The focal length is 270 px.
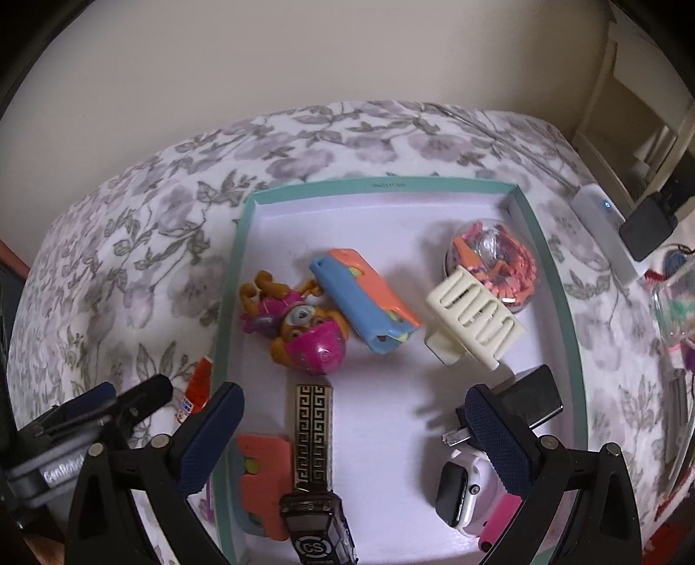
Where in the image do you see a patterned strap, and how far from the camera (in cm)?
[312,430], 13.9 cm

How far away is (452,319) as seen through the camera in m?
0.125

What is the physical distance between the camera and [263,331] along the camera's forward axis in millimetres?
160

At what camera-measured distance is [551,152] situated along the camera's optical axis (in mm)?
249

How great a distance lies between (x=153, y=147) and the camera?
0.335 meters

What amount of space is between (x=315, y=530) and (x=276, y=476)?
0.042 m

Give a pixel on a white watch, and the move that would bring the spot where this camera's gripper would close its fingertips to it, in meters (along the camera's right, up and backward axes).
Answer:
(460,491), offset (0.054, -0.059, 0.024)

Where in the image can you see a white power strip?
[607,234]

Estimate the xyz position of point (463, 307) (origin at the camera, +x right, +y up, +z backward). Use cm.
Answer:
(5.6, 0.0, -12.7)

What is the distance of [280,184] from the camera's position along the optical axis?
242 millimetres

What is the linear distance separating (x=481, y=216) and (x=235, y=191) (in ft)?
0.793

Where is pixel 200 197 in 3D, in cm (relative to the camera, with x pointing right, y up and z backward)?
(-17.2, 12.4, -25.0)

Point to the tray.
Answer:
[382, 187]

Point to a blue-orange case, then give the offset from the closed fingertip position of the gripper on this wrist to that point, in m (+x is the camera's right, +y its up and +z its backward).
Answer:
(369, 299), offset (0.008, 0.040, -0.018)

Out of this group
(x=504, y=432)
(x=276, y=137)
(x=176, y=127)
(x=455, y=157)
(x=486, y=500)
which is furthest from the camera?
(x=176, y=127)

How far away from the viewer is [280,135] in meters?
0.282

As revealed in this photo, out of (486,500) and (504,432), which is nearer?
(504,432)

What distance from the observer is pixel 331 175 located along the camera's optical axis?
239 millimetres

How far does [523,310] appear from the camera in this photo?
0.171 meters

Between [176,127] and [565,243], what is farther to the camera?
[176,127]

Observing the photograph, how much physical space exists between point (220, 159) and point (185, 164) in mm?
73

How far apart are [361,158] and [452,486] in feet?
0.940

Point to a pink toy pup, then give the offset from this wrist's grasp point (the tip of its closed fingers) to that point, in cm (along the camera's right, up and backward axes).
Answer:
[300, 325], offset (-3.0, 2.6, -1.6)
